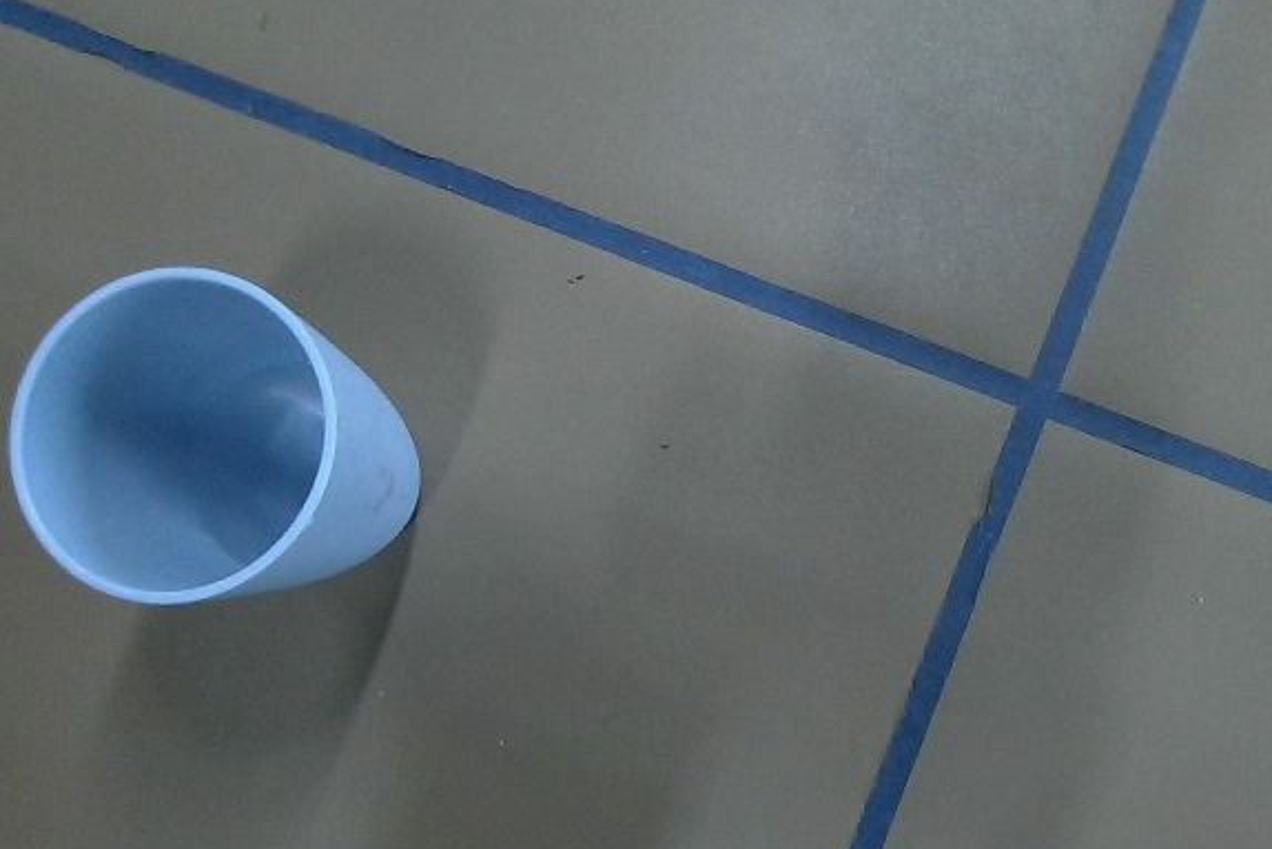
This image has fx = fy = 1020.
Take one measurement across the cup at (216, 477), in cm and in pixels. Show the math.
True size: about 7.8 cm
Endpoints: (185, 267), (234, 596)
Size in pixels = sqrt((234 - 185)^2 + (596 - 267)^2) = 333 px
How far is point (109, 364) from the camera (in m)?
0.26
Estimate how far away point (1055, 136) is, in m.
0.35
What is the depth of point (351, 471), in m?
0.25
